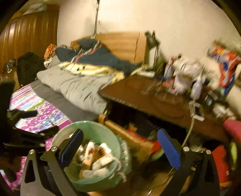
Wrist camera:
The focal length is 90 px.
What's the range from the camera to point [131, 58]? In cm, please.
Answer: 97.7 cm
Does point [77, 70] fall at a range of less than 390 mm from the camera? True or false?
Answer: false
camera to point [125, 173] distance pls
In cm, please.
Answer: 21.7 cm
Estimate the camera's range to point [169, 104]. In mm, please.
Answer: 398 mm
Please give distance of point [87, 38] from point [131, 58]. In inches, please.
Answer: 34.4 in
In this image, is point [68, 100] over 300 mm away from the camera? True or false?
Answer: true
